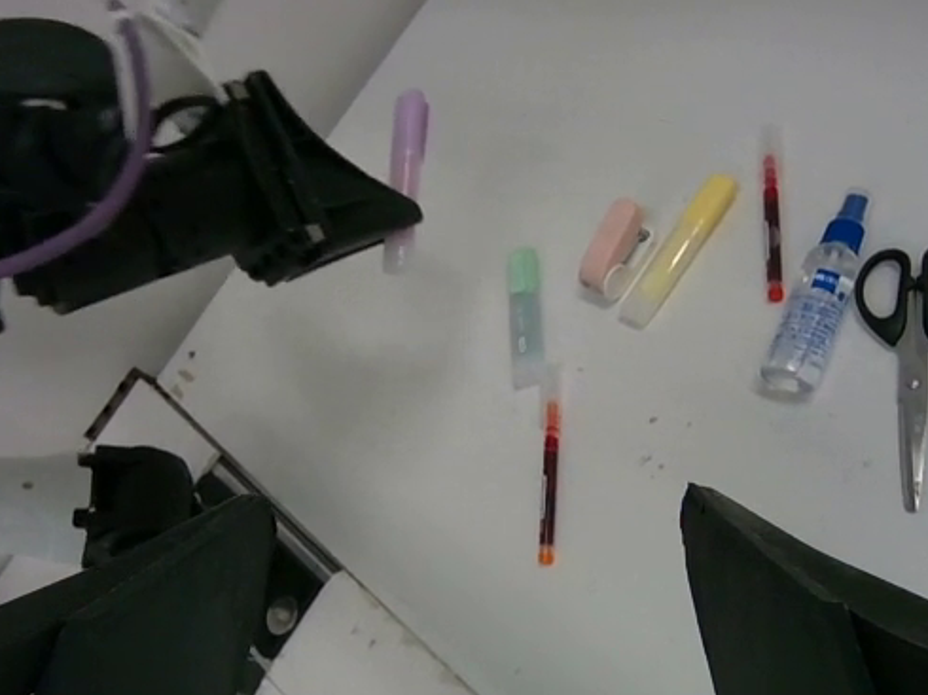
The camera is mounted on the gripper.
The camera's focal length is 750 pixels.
To sit at the horizontal centre of the frame, the blue-capped bottle should move left.
To be in the horizontal centre of the wrist-camera image, the scissors would need to be nudged to the left.
